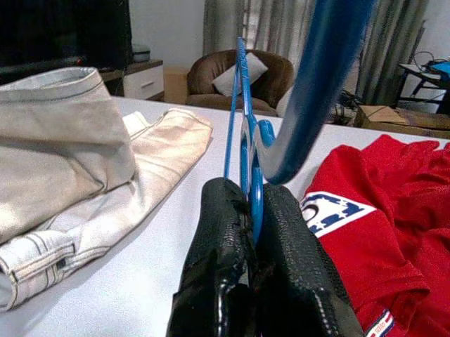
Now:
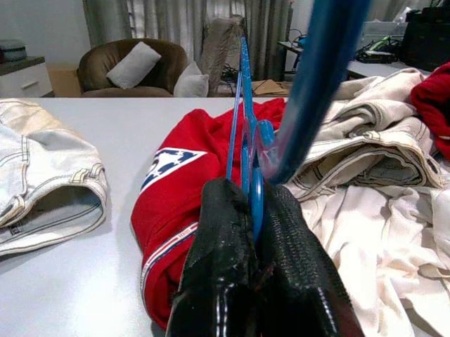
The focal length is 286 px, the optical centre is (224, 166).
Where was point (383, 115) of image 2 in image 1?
out of view
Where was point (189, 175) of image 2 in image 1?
[363, 237]
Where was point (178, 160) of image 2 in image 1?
[343, 212]
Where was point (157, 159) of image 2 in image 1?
[314, 204]
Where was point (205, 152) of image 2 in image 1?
[373, 208]
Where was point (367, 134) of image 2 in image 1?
out of view
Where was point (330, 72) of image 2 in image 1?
on the gripper
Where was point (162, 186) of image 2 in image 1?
[331, 246]
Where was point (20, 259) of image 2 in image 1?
hidden
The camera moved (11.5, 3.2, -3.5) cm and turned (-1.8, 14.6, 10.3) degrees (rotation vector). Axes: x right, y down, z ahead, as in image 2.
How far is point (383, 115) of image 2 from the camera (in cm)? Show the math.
Match in image 1: out of view, so can't triangulate
Estimated depth ≈ 32.1 cm
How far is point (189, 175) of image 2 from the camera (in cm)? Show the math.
Match in image 1: (363, 237)
Lens distortion: small
Corrected for the turn = (363, 237) rotated by (1.8, -14.6, -10.3) degrees = (289, 204)
Disparity in x = 289 - 189 = 100 px
Pixels from centre = 289 - 224 = 65 px
Depth = (focal length × move right - pixels from centre × move ahead) / disparity = (286 × 11.5 - 65 × (-3.5)) / 100 = (3289 - (-227.5)) / 100 = 3516.5 / 100 = 35.2 cm
